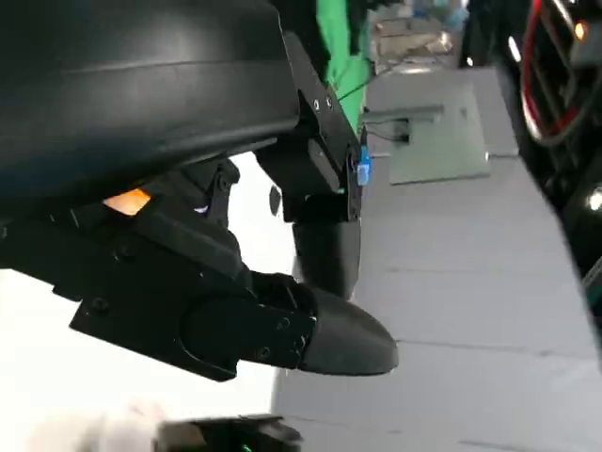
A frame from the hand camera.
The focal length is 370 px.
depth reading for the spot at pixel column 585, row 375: 1.48 metres
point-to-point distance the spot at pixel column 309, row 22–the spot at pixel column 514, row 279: 1.64 metres
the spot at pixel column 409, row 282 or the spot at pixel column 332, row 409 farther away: the spot at pixel column 409, row 282
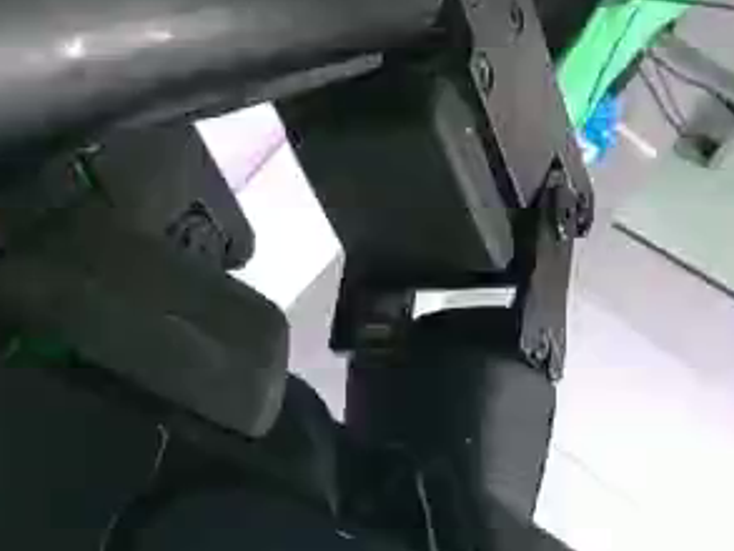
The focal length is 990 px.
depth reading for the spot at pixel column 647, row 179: 1.45 metres
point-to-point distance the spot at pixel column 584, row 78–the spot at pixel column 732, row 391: 1.47 metres
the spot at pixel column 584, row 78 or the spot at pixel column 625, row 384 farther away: the spot at pixel column 625, row 384
